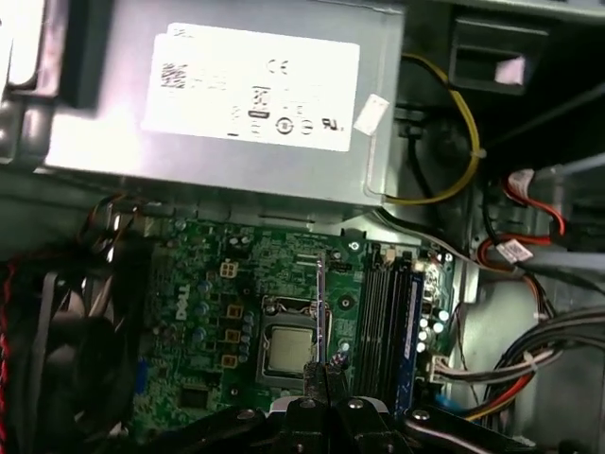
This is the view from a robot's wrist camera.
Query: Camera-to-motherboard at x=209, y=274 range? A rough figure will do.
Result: About 276 millimeters
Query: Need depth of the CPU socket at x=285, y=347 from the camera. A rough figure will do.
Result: About 275 millimeters
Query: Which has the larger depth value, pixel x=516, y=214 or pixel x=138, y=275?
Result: Pixel x=516, y=214
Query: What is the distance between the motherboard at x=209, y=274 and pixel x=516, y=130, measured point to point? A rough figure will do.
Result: About 238 millimeters
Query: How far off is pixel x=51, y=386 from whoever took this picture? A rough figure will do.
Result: About 148 millimeters
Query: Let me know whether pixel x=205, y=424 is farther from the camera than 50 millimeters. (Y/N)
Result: Y
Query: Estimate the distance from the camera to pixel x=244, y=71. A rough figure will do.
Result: About 143 millimeters
